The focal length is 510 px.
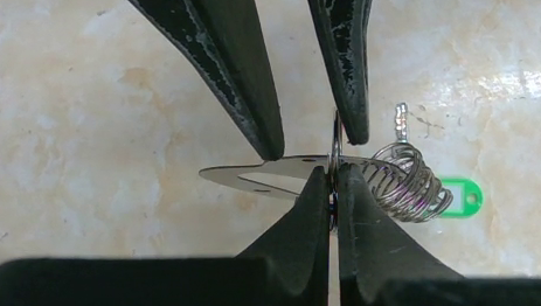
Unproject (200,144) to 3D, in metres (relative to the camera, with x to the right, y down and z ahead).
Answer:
(-0.043, -0.006, 0.328)

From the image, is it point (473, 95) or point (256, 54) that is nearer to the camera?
point (256, 54)

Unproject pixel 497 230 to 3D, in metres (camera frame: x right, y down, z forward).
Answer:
(0.131, 0.045, 0.281)

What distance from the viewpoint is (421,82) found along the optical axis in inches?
12.11

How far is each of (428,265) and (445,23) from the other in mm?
272

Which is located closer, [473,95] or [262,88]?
[262,88]

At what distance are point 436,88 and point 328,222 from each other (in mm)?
225

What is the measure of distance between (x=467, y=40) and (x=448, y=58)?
0.018m

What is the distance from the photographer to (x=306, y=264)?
0.080 meters

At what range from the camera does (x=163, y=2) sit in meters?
0.096

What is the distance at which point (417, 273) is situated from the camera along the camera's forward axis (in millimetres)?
79

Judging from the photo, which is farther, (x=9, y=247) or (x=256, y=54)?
(x=9, y=247)

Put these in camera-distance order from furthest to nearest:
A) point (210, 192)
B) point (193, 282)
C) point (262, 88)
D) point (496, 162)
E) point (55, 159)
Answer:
point (55, 159), point (210, 192), point (496, 162), point (262, 88), point (193, 282)

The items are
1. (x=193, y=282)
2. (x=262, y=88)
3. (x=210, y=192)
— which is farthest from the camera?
(x=210, y=192)

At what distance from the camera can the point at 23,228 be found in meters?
0.339

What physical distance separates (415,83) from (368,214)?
22.3 centimetres

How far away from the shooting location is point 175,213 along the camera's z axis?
0.322 m

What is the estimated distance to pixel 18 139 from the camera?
354 mm

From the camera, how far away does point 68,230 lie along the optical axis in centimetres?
33.3

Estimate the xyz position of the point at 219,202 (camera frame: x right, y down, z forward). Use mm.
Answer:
(-30, 30, 318)

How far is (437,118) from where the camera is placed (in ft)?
0.987

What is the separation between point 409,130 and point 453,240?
7.0 centimetres

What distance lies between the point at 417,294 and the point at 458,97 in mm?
292
